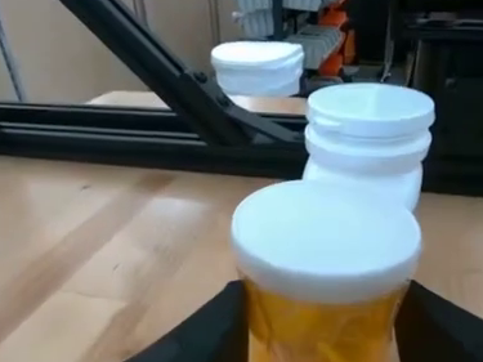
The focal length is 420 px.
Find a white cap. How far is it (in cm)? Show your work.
Pixel: (326, 241)
Edges: (232, 234), (419, 251)
Apparent size = sqrt((419 - 232)^2 + (251 - 234)^2) = 188 px
Real size: about 4.0 cm
Distance from the camera = focal length * real size / apparent size = 420 * 4.0 / 188 = 8.9 cm
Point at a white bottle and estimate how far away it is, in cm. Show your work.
Pixel: (370, 117)
Edges: (307, 127), (427, 152)
Apparent size = sqrt((427 - 307)^2 + (152 - 127)^2) = 123 px
Real size: about 3.6 cm
Distance from the camera = focal length * real size / apparent size = 420 * 3.6 / 123 = 12.3 cm
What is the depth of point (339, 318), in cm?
8.7
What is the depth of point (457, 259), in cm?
19.3
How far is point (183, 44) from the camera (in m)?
2.90
